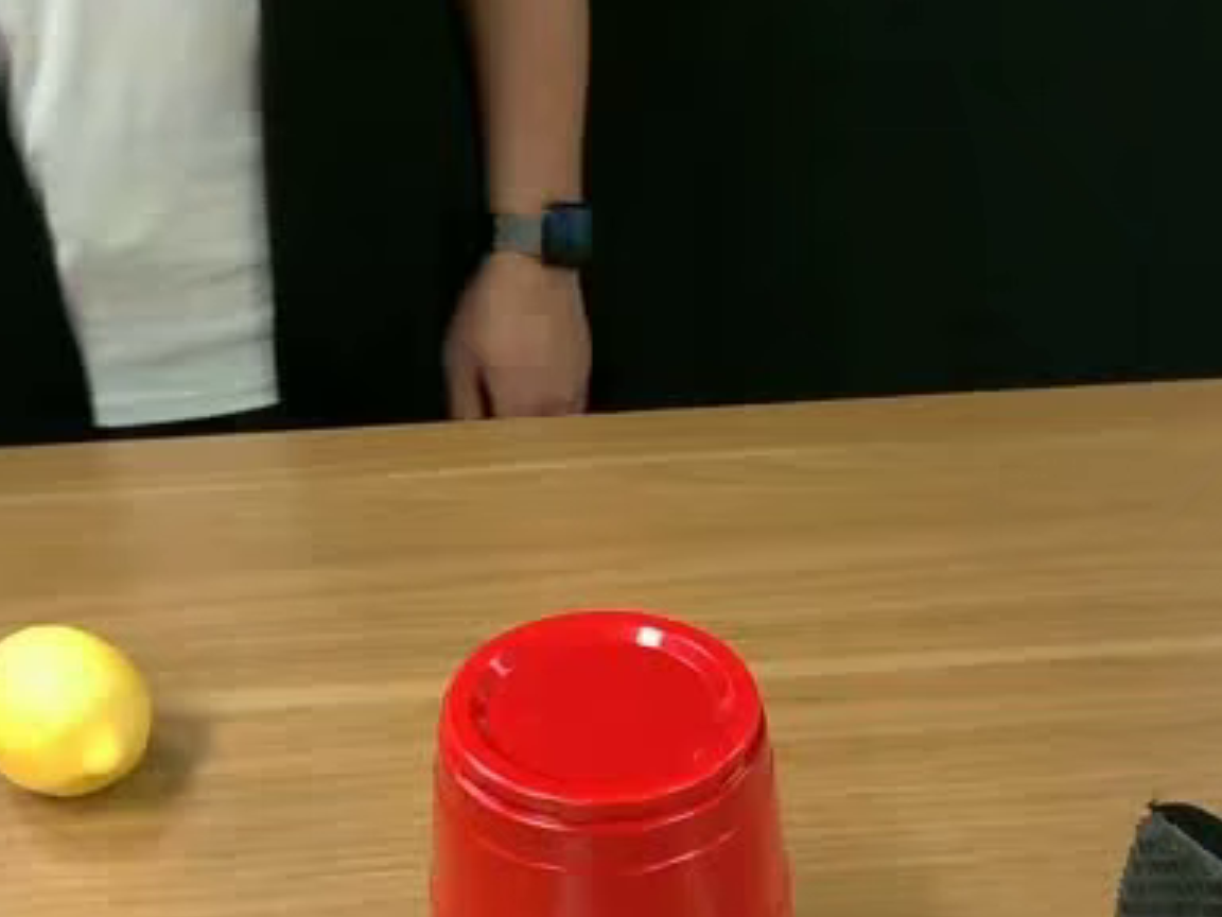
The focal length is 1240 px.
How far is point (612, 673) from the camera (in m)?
0.248
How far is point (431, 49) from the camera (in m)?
0.646
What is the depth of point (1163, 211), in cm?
79.2
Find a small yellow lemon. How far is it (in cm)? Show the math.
Position in the image: (58, 708)
Edge pixels: (60, 625), (60, 797)
Size in pixels = 797 - 625 = 172 px
Physical size ≈ 5.3 cm
Distance from the camera = focal length * physical size / size in pixels = 1240 * 5.3 / 172 = 38.2 cm
